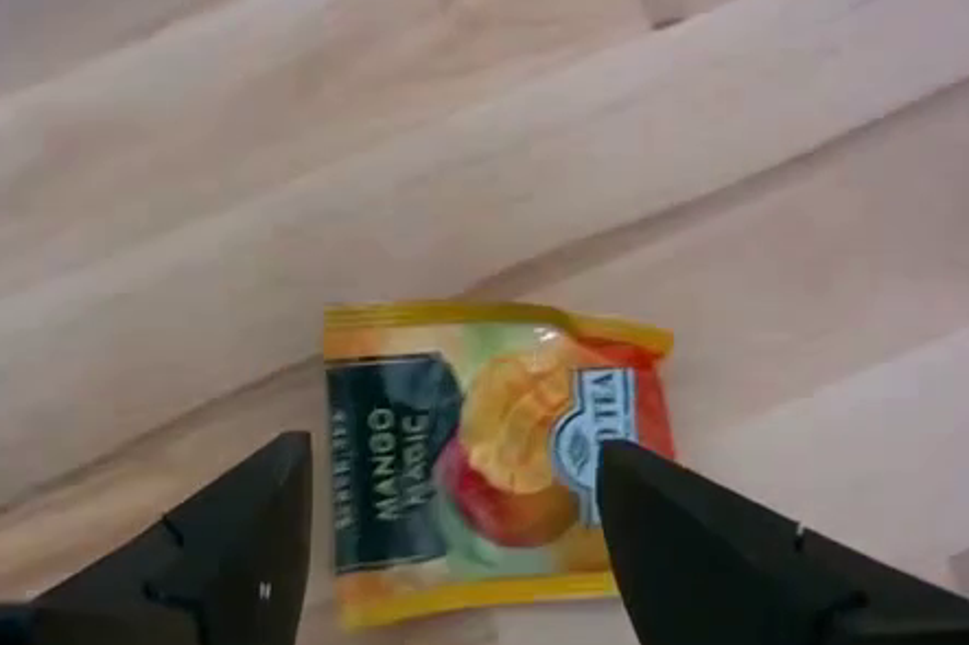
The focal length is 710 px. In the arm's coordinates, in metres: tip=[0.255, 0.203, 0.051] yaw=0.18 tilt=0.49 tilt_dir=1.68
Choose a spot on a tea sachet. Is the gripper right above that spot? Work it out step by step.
Tea sachet: pixel (493, 462)
Where the gripper would land: (443, 461)
Error right in the picture ≈ 0.011 m
Error up in the picture ≈ -0.001 m
Picture right, in the arm's axes = (cos(yaw), sin(yaw)) = (cos(0.18), sin(0.18)) = (0.984, 0.179)
Picture up, in the arm's axes = (-sin(yaw), cos(yaw)) = (-0.179, 0.984)
Move = error right × picture right + error up × picture up = 0.011 × (0.984, 0.179) + (-0.001) × (-0.179, 0.984) = (0.011, 0.001) m
Target = tip + move = (0.255, 0.203) + (0.011, 0.001) = (0.266, 0.204) m
Length of the move = √(0.011² + 0.001²) = 0.011 m
Lined up (within 0.02 m)? 0.011 < 0.02, so yes
